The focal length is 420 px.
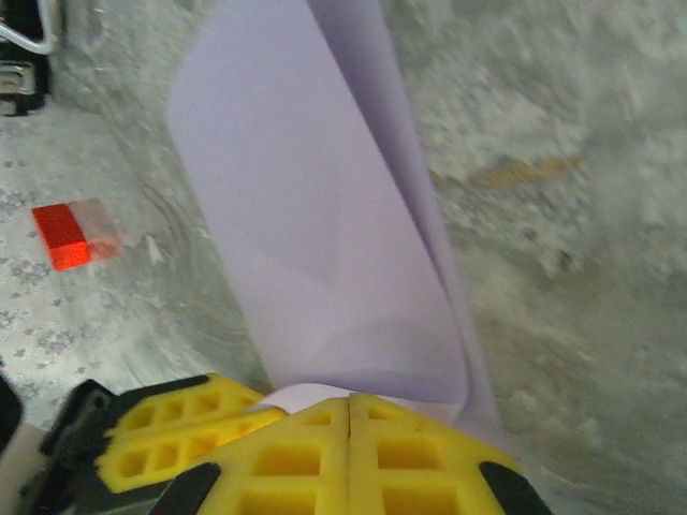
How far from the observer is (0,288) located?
2.062 feet

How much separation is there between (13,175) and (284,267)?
744mm

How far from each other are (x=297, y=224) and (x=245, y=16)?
5.9cm

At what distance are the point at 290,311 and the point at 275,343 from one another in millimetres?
22

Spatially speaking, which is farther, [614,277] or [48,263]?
[48,263]

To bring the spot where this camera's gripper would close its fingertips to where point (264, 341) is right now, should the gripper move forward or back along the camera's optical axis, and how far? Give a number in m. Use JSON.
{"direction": "forward", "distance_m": 0.069}

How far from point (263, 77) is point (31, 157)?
21.16 inches

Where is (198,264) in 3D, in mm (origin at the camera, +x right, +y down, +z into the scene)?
(-68, 3, 193)

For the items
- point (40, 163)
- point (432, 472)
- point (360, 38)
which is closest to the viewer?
point (432, 472)

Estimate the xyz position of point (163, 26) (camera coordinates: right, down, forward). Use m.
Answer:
(-0.067, -0.086, 0.153)

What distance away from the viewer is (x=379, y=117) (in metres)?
0.090

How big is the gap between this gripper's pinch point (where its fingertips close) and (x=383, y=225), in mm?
44

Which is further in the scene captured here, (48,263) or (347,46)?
(48,263)

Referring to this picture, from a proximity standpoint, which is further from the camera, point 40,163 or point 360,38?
point 40,163

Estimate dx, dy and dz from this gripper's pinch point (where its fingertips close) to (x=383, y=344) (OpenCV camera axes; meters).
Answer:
(0.009, -0.013, 0.016)

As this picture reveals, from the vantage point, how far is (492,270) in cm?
8.0

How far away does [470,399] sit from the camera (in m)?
0.093

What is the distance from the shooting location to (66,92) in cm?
29.1

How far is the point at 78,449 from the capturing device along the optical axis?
150 millimetres

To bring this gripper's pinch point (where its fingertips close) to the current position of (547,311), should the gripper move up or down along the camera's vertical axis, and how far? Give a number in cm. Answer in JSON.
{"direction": "up", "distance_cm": 2.6}

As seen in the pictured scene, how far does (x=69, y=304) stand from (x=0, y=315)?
9.4 cm

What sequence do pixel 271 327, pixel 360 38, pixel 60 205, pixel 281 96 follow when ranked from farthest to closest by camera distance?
pixel 60 205, pixel 271 327, pixel 281 96, pixel 360 38

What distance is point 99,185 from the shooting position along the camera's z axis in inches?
11.50

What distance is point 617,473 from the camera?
7.2 cm

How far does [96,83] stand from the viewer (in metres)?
0.233

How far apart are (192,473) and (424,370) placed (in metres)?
0.057

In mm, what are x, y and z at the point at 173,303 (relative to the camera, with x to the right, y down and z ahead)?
(-97, 26, 237)
